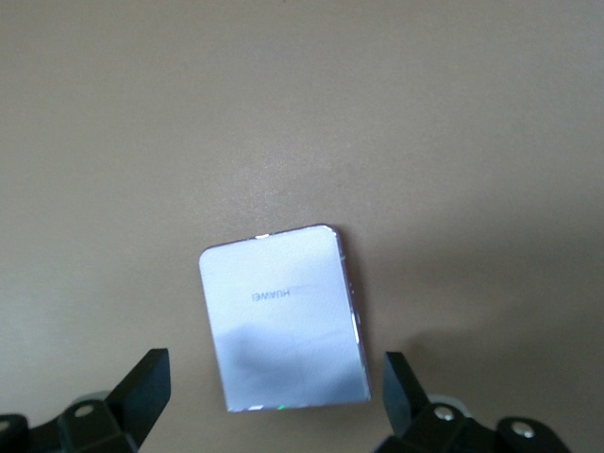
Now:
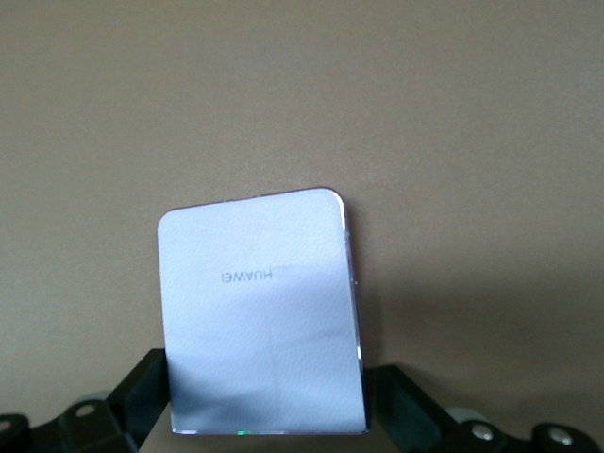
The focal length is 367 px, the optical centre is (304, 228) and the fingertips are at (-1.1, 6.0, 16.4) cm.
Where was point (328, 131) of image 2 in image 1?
[319, 171]
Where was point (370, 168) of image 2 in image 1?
[355, 199]
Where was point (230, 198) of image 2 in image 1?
[251, 234]
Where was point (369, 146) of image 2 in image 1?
[353, 182]
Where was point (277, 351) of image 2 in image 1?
[299, 348]
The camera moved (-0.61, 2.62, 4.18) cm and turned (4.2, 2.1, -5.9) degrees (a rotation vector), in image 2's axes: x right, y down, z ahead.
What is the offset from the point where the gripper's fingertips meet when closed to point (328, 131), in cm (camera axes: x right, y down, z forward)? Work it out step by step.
In image 1: (319, 171)
Lens distortion: small
With the camera's turn undone = (319, 171) rotated by (-4.2, -2.1, 5.9) degrees = (310, 199)
Parallax in y = 199 - 131 = 68 px
Pixels from centre = 199 - 228 = -29 px
Depth = (focal length × move down - pixels from centre × move ahead) / parallax = (367 × 2.62 - (-29) × 4.18) / 68 = (961.54 - (-121.22)) / 68 = 1082.76 / 68 = 15.9 cm
Right of the camera = (x - centre x) × depth / focal length = (328 - 304) × 15.9 / 367 = 1.0 cm
Down from the camera = (y - centre y) × depth / focal length = (131 - 228) × 15.9 / 367 = -4.2 cm
Offset = (right, down, depth) - fingertips = (1.0, -4.2, 15.9) - (-1.1, 6.0, 16.4) = (2.1, -10.2, -0.5) cm
If I closed now, would that point be between the fingertips? no
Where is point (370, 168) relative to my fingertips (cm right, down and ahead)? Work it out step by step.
In image 1: (355, 199)
Lens distortion: small
With the camera's turn undone = (355, 199) rotated by (-4.2, -2.1, 5.9) degrees = (343, 231)
Parallax in y = 231 - 168 = 63 px
Pixels from centre = 231 - 228 = 3 px
Depth = (focal length × move down - pixels from centre × move ahead) / parallax = (367 × 2.62 - 3 × 4.18) / 63 = (961.54 - 12.54) / 63 = 949 / 63 = 15.1 cm
Right of the camera = (x - centre x) × depth / focal length = (370 - 304) × 15.1 / 367 = 2.7 cm
Down from the camera = (y - centre y) × depth / focal length = (168 - 228) × 15.1 / 367 = -2.5 cm
Offset = (right, down, depth) - fingertips = (2.7, -2.5, 15.1) - (-1.1, 6.0, 16.4) = (3.8, -8.5, -1.3) cm
If I closed now, would that point be between the fingertips? no
